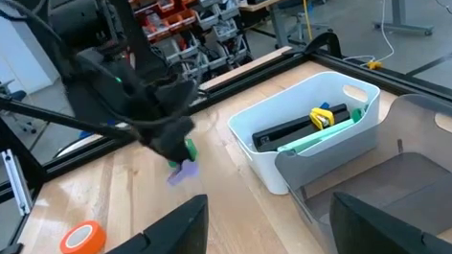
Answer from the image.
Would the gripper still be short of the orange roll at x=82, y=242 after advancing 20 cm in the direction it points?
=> yes
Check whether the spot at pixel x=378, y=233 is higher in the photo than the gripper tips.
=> no
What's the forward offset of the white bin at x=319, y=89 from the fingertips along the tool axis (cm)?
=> 42.4
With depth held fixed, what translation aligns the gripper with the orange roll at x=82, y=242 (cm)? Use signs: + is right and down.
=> [-24.3, 22.9]
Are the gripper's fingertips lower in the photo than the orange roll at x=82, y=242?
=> no
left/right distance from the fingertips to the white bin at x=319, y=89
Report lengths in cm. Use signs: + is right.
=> 12.2
